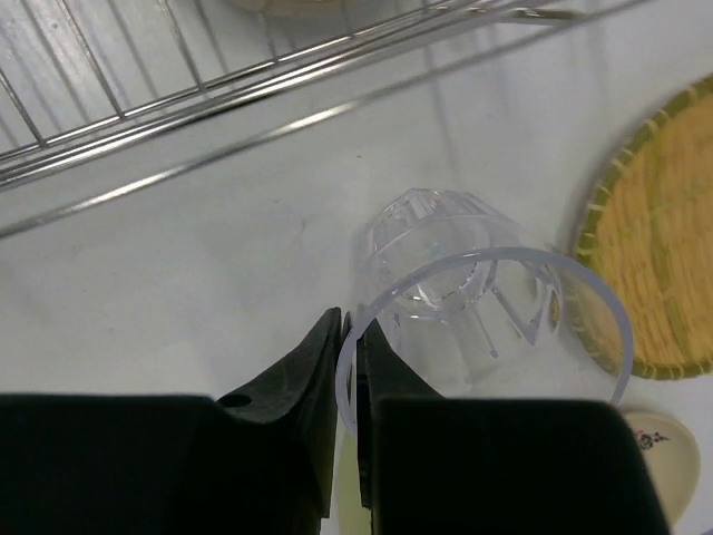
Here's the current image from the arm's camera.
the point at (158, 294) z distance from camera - 207 millimetres
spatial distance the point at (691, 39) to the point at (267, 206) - 226 millimetres
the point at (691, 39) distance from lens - 218 millimetres
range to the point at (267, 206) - 204 millimetres
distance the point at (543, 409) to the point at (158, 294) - 206 millimetres
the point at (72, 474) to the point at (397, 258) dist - 171 millimetres
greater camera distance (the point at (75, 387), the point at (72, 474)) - The point at (75, 387)
